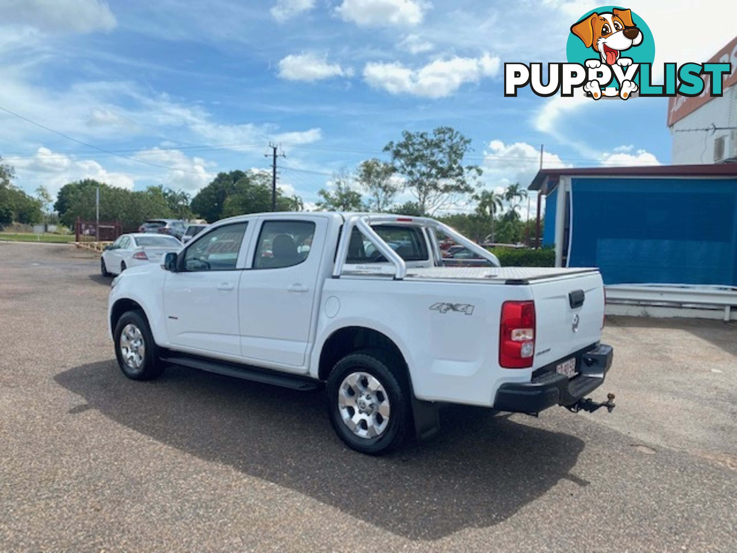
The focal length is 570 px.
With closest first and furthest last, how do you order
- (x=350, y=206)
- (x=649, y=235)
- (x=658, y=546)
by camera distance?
(x=658, y=546) < (x=649, y=235) < (x=350, y=206)

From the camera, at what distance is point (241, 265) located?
17.1 ft

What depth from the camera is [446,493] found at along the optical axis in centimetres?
373

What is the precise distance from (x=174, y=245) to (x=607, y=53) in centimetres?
1323

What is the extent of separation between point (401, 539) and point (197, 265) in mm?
3420

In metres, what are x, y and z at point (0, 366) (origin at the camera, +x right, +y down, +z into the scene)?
(-4.26, 1.04, 6.64)

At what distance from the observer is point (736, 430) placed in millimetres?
5219

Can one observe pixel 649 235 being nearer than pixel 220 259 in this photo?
No

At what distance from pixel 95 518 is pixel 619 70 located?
16.8 metres

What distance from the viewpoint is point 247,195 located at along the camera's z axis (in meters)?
57.6

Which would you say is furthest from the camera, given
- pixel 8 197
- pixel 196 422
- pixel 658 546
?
pixel 8 197

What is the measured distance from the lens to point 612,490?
12.6 ft

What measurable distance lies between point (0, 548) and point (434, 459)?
272cm

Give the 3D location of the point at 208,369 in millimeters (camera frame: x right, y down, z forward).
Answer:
(-1485, 862, 5340)

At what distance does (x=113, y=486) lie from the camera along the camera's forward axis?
369cm

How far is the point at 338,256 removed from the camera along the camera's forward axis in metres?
4.61

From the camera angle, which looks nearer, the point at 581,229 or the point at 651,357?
the point at 651,357

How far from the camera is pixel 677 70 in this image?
1673 centimetres

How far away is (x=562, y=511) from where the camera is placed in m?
3.53

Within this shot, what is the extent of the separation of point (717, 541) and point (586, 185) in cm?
998

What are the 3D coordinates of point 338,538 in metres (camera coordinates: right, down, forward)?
(-0.17, 1.45, 3.18)

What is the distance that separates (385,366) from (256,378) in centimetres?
139

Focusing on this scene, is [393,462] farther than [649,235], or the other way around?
[649,235]
